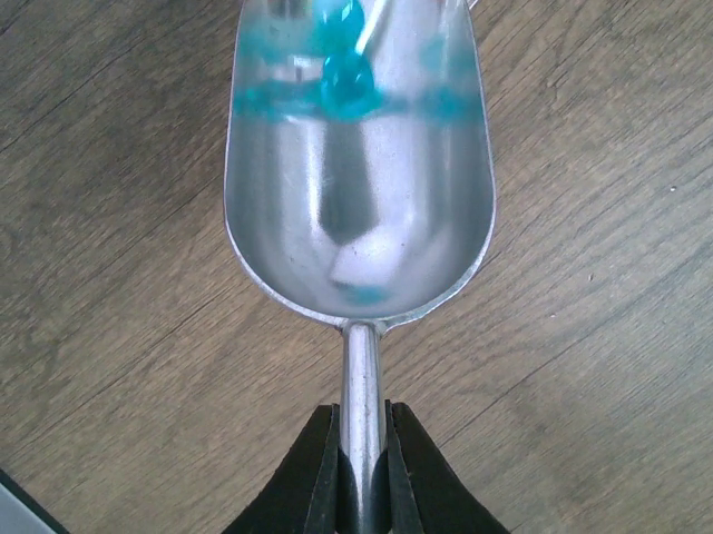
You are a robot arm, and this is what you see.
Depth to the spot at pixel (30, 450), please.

23.1cm.

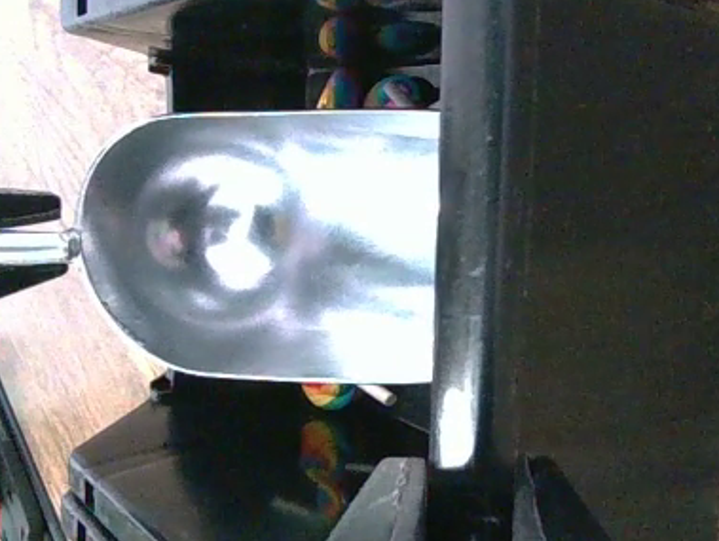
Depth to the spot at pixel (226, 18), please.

14.7cm.

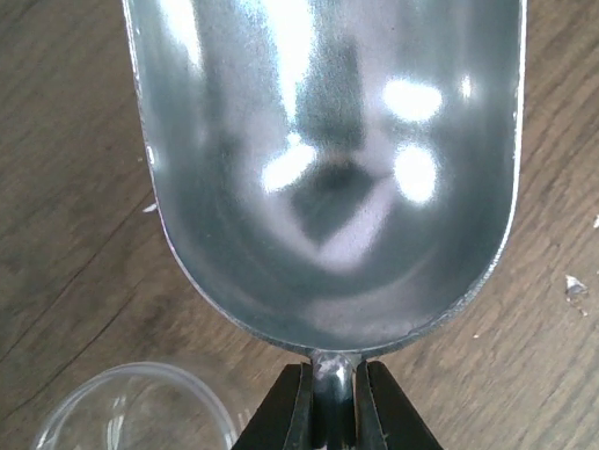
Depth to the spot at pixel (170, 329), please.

25.1cm.

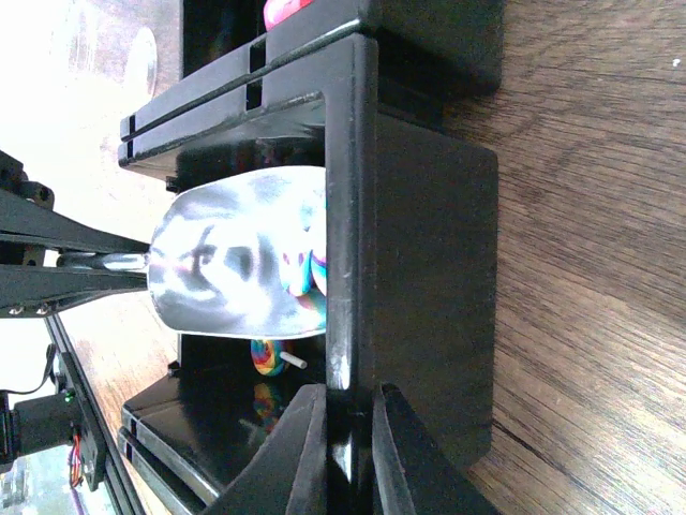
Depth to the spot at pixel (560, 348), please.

12.7cm.

